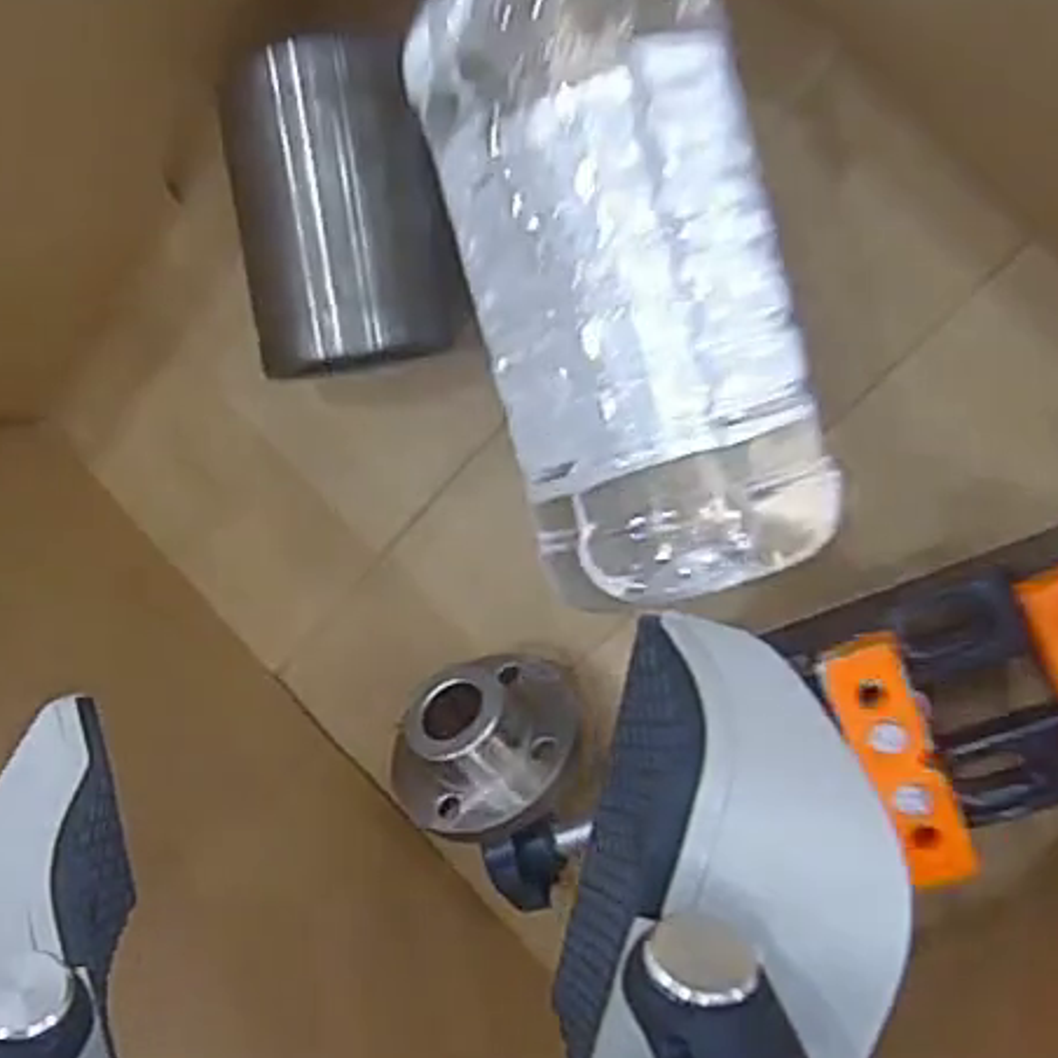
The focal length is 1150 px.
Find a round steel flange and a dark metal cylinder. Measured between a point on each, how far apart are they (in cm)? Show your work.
Round steel flange: pixel (469, 743), depth ≈ 29.8 cm
Dark metal cylinder: pixel (333, 204), depth ≈ 26.3 cm
Gap in the image plane ≈ 13.2 cm
Depth gap = 29.8 - 26.3 = 3.5 cm
Distance = √(gap in the image plane² + depth gap²) = √(13.2² + 3.5²) = 13.7 cm
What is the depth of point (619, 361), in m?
0.248
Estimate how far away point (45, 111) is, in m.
0.256
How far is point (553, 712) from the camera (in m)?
0.299
